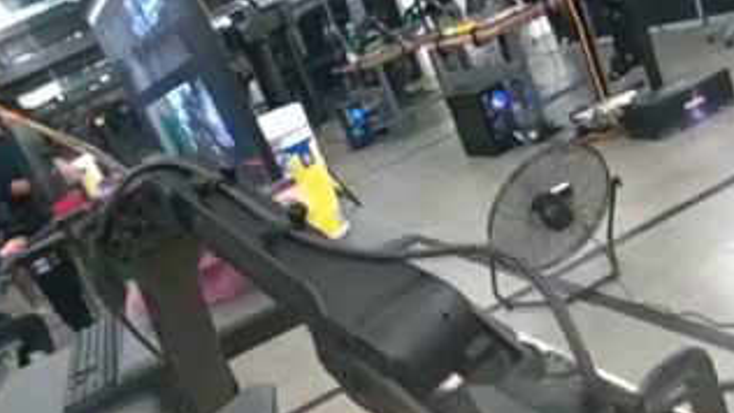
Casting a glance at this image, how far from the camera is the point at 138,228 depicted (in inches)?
20.59

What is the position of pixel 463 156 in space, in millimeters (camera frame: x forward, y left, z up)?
(5473, -667, 337)

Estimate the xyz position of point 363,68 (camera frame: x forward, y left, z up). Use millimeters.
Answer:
(6075, 46, 1067)

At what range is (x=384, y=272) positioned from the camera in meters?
0.427

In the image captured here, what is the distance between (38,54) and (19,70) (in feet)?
0.618

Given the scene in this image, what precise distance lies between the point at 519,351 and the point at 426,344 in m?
0.055

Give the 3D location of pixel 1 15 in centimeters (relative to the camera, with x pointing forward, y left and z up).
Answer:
(527.9, 260.3, 135.7)

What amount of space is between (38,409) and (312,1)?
504.6 centimetres

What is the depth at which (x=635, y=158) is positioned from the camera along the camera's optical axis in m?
4.298

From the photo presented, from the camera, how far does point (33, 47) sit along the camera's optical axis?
17.760ft

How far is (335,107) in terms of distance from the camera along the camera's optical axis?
20.738 feet

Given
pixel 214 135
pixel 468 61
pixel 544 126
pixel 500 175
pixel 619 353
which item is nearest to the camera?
pixel 214 135

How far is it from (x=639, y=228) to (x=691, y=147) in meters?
0.951

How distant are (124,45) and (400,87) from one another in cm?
526.1

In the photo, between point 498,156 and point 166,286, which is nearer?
point 166,286

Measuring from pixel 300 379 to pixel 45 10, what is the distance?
12.463 ft

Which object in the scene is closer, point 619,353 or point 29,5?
point 619,353

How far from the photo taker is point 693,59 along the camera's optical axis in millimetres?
5591

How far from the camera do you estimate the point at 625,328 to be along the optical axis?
8.667 feet

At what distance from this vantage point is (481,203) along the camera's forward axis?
438.4 centimetres

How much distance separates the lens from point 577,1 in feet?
15.677

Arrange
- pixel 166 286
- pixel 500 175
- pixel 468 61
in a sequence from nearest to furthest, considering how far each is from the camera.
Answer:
pixel 166 286, pixel 500 175, pixel 468 61
